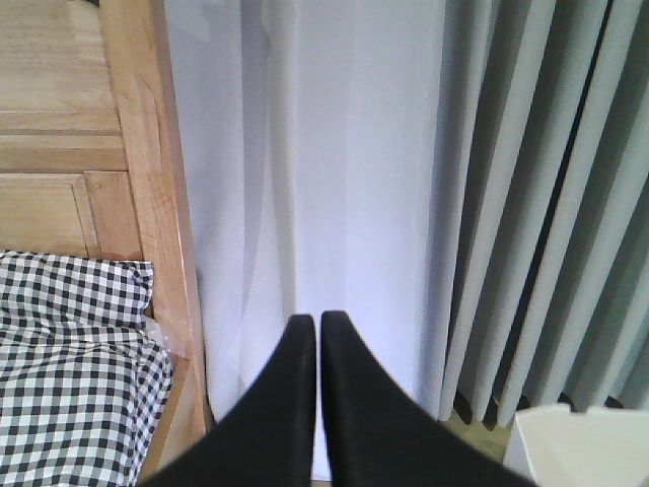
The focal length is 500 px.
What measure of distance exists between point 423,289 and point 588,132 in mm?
387

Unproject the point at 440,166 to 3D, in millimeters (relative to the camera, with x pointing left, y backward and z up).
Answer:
(-228, -909, 99)

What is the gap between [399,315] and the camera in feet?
2.970

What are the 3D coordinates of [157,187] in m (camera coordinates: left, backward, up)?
(0.224, -0.718, 0.049)

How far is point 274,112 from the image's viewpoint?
774mm

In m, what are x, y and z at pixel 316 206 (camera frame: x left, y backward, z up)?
(-0.004, -0.816, 0.025)

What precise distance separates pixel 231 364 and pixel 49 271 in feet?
1.165

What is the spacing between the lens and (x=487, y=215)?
0.944m

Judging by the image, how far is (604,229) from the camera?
972mm

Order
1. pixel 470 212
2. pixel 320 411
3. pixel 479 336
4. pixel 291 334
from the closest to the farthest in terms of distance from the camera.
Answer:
pixel 291 334
pixel 320 411
pixel 470 212
pixel 479 336

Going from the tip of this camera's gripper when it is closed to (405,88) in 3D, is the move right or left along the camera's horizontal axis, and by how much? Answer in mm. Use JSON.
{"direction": "right", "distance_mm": 138}

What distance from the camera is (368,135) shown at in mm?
801

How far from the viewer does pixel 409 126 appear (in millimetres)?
787

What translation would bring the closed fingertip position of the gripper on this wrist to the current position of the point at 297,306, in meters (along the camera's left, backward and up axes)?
(0.029, -0.730, -0.114)

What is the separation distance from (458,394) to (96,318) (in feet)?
2.991

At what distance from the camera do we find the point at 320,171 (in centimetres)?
80.2

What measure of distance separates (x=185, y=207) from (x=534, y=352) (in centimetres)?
81.1

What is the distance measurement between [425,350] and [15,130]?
0.864 metres

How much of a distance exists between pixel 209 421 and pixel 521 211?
2.352ft

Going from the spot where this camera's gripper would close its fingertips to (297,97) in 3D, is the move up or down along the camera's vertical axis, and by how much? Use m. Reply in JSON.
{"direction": "up", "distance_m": 0.210}

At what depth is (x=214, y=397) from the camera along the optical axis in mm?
932

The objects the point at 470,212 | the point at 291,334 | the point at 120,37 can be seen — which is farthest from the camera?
the point at 470,212

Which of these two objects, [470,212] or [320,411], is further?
[470,212]

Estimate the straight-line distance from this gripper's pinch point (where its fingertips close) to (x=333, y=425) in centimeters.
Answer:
3.0

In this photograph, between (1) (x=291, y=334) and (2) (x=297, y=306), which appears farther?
(2) (x=297, y=306)

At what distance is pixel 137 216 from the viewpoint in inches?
29.25

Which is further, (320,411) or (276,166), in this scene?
(276,166)
